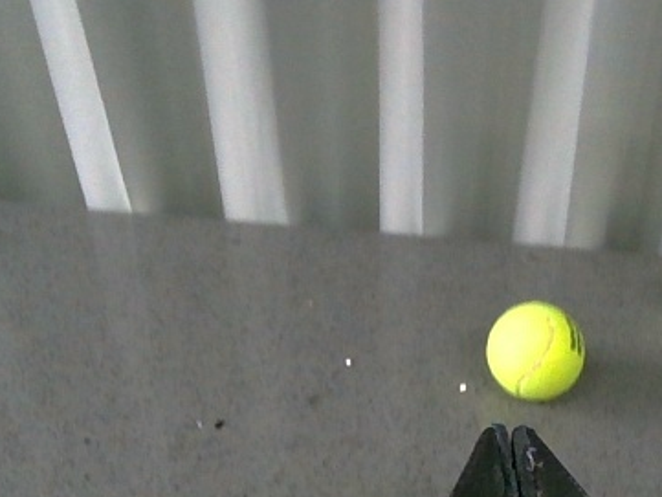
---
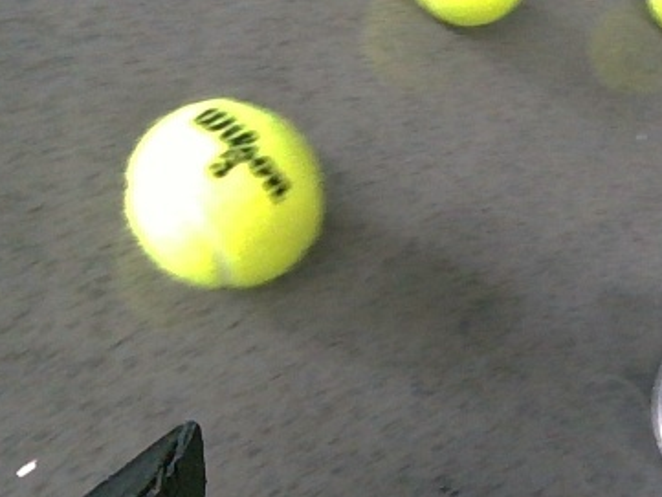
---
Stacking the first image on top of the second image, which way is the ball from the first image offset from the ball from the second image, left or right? Right
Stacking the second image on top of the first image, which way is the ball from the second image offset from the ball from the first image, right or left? Left
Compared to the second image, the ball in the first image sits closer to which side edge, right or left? Right
